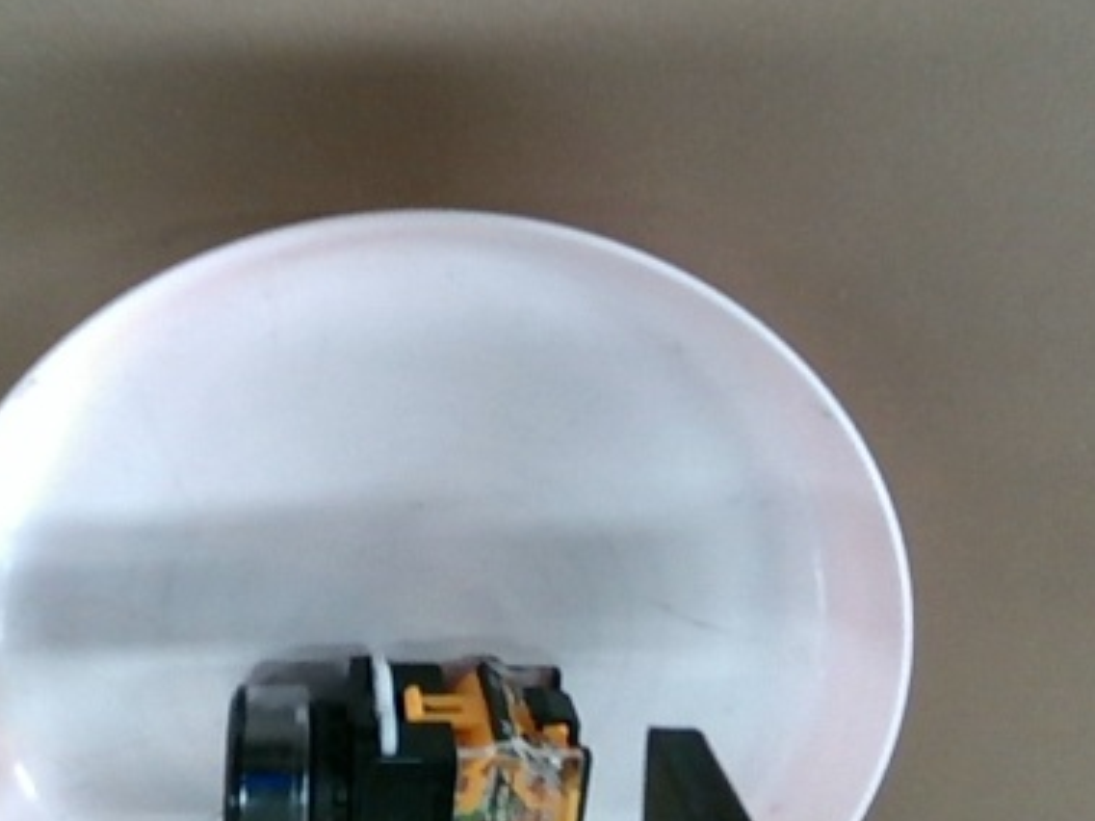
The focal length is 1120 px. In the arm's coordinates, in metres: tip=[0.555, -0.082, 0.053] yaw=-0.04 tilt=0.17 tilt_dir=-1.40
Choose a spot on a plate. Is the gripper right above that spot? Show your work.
Plate: at (397, 411)
Going straight down, the gripper lands at: (330, 570)
Gap right in the picture ≈ 0.013 m
Gap up in the picture ≈ 0.033 m
Picture right, in the arm's axes = (cos(yaw), sin(yaw)) = (cos(-0.04), sin(-0.04)) = (0.999, -0.040)
Picture up, in the arm's axes = (-sin(yaw), cos(yaw)) = (0.040, 0.999)
Move = gap right × picture right + gap up × picture up = 0.013 × (0.999, -0.040) + 0.033 × (0.040, 0.999) = (0.014, 0.032) m
Goal = tip + move = (0.555, -0.082) + (0.014, 0.032) = (0.569, -0.050) m
Distance to move = √(0.014² + 0.032²) = 0.035 m
Lined up (within 0.02 m)? 0.035 ≥ 0.02, so no
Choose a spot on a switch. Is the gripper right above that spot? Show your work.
Switch: at (408, 770)
Going straight down, the gripper lands at: (330, 570)
Gap right in the picture ≈ 0.013 m
Gap up in the picture ≈ -0.025 m
Picture right, in the arm's axes = (cos(yaw), sin(yaw)) = (cos(-0.04), sin(-0.04)) = (0.999, -0.040)
Picture up, in the arm's axes = (-sin(yaw), cos(yaw)) = (0.040, 0.999)
Move = gap right × picture right + gap up × picture up = 0.013 × (0.999, -0.040) + (-0.025) × (0.040, 0.999) = (0.012, -0.025) m
Goal = tip + move = (0.555, -0.082) + (0.012, -0.025) = (0.567, -0.107) m
Distance to move = √(0.012² + (-0.025)²) = 0.028 m
Lined up (within 0.02 m)? 0.028 ≥ 0.02, so no
